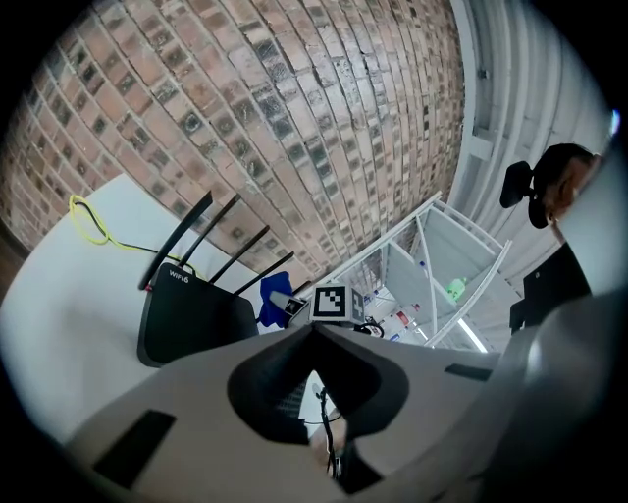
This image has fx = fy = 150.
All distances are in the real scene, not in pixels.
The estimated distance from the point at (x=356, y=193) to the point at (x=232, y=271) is 581 mm.
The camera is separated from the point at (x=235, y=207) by 416 mm.
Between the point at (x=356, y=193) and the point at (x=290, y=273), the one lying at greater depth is the point at (x=290, y=273).
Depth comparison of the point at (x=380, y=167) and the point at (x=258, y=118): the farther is the point at (x=380, y=167).
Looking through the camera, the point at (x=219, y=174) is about 334 mm away.
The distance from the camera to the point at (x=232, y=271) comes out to 478 mm.
